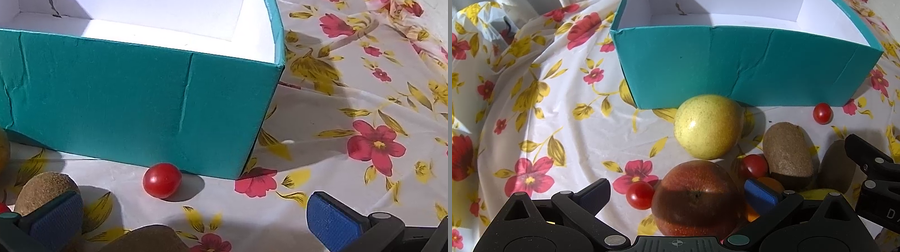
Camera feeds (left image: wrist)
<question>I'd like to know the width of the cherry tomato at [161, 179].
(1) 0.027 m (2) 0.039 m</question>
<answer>1</answer>
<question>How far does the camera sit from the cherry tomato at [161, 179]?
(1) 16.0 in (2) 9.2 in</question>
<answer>2</answer>
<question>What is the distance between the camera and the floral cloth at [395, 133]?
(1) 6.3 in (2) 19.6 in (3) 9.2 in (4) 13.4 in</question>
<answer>4</answer>
